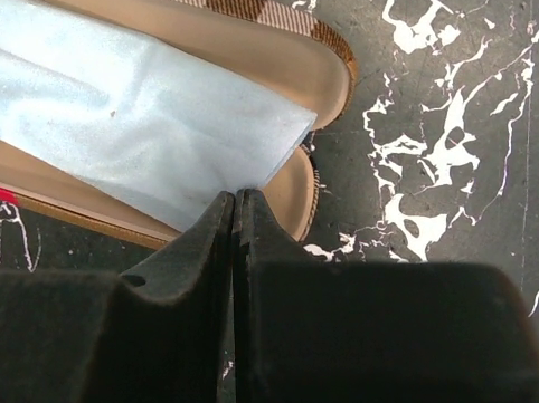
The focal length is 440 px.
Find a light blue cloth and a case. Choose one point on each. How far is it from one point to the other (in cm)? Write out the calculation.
Light blue cloth: pixel (149, 122), depth ≈ 15.8 cm
Case: pixel (273, 44), depth ≈ 13.6 cm
Difference across the image ≈ 4.9 cm
Depth difference = 15.8 − 13.6 = 2.2 cm
Distance = √(difference across the image² + depth difference²) = √(4.9² + 2.2²) = 5.4 cm
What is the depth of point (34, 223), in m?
0.217
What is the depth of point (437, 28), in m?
0.171
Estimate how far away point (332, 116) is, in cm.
15.8
